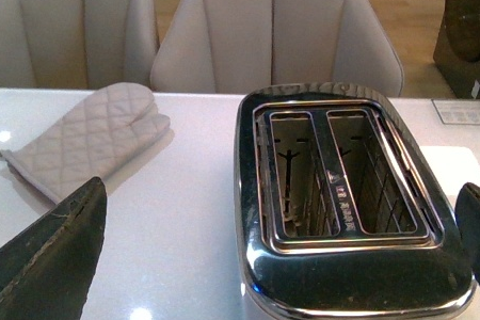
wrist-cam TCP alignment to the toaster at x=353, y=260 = 5.9 cm right, 14.9 cm down
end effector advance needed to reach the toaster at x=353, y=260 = 10.2 cm
